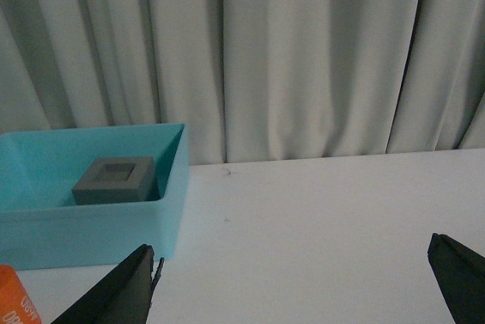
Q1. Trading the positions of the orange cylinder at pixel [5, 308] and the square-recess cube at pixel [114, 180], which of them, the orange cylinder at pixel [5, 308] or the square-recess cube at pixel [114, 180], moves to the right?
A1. The orange cylinder.

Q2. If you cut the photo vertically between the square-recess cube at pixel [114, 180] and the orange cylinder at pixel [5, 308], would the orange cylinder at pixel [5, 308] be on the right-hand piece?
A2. No.

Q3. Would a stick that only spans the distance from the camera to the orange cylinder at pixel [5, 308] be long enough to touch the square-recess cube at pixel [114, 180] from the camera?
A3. No.

